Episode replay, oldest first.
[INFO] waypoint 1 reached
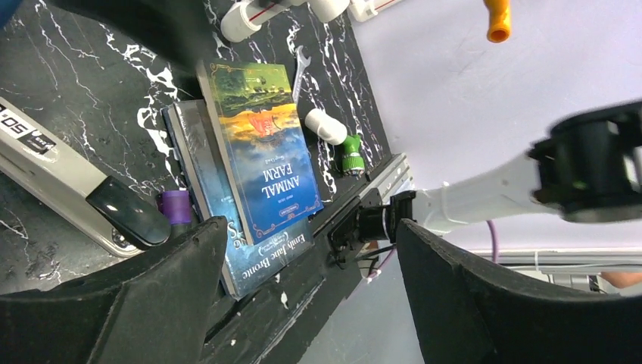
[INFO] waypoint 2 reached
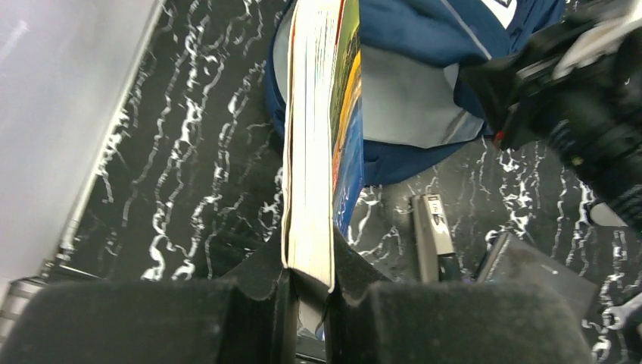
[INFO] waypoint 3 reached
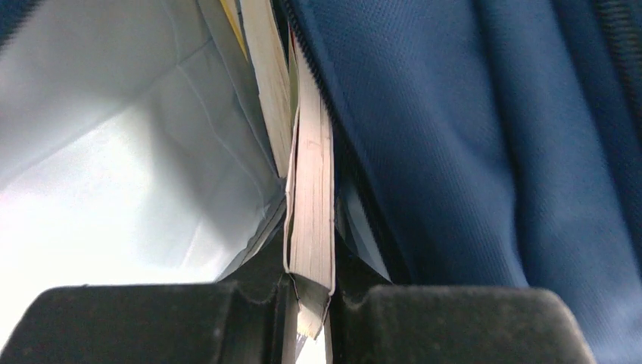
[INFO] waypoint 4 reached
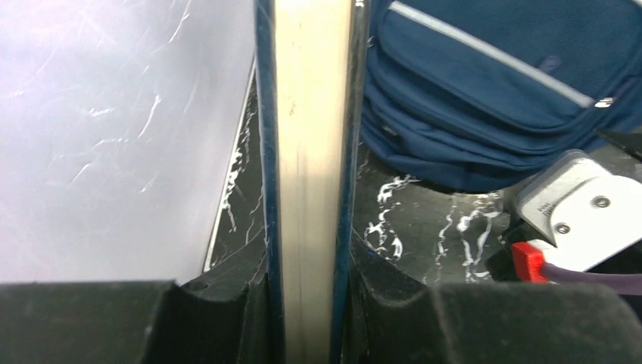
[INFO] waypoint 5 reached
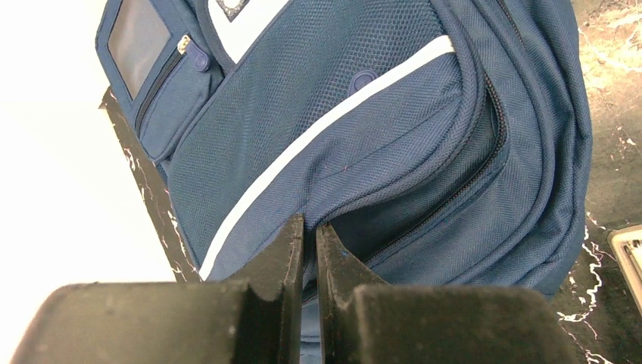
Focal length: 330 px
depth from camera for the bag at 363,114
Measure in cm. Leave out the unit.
13.7
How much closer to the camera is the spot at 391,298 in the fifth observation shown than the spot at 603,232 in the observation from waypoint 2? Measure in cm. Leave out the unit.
46.1
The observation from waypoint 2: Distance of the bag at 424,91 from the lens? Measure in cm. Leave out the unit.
41.1
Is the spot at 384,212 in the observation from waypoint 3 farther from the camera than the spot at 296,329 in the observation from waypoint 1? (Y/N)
N
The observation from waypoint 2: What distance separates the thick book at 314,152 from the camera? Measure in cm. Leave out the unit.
10.2
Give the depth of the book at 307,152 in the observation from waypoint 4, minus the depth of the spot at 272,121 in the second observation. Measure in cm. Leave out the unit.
-40.7
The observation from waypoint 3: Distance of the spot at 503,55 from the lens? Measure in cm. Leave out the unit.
8.3
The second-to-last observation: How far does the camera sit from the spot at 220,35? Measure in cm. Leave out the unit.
50.4
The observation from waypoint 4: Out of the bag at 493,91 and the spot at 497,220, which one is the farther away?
spot at 497,220
